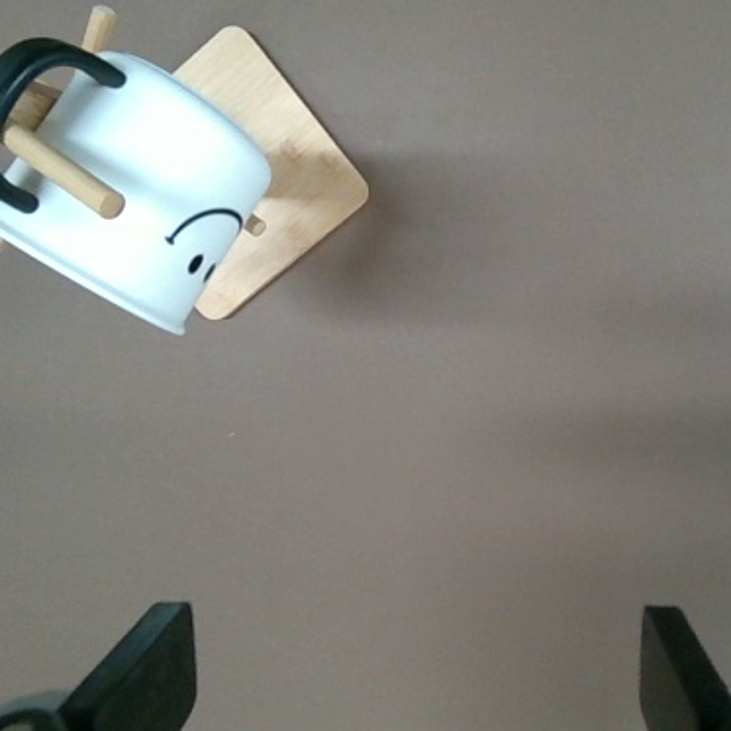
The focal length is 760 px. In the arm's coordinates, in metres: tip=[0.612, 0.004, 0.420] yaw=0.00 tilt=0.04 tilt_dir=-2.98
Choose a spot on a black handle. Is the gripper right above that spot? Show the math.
Black handle: pixel (4, 81)
Spot straight below the gripper: (477, 387)
Offset right in the image ≈ -0.146 m
Offset up in the image ≈ 0.150 m
Image right, in the arm's axes = (cos(yaw), sin(yaw)) = (cos(0.00), sin(0.00)) = (1.000, 0.000)
Image up, in the arm's axes = (-sin(yaw), cos(yaw)) = (0.000, 1.000)
Move = offset right * image right + offset up * image up = -0.146 * (1.000, 0.000) + 0.150 * (0.000, 1.000) = (-0.146, 0.150) m
New position = tip + move = (0.612, 0.004) + (-0.146, 0.150) = (0.466, 0.154) m
Distance to move = sqrt((-0.146)^2 + 0.150^2) = 0.209 m
Lined up (within 0.02 m)? 0.209 >= 0.02, so no
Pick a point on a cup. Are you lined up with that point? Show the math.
Cup: pixel (149, 136)
Spot straight below the gripper: (477, 387)
Offset right in the image ≈ -0.113 m
Offset up in the image ≈ 0.137 m
Image right, in the arm's axes = (cos(yaw), sin(yaw)) = (cos(0.00), sin(0.00)) = (1.000, 0.000)
Image up, in the arm's axes = (-sin(yaw), cos(yaw)) = (0.000, 1.000)
Move = offset right * image right + offset up * image up = -0.113 * (1.000, 0.000) + 0.137 * (0.000, 1.000) = (-0.113, 0.137) m
New position = tip + move = (0.612, 0.004) + (-0.113, 0.137) = (0.499, 0.141) m
Distance to move = sqrt((-0.113)^2 + 0.137^2) = 0.178 m
Lined up (within 0.02 m)? 0.178 >= 0.02, so no
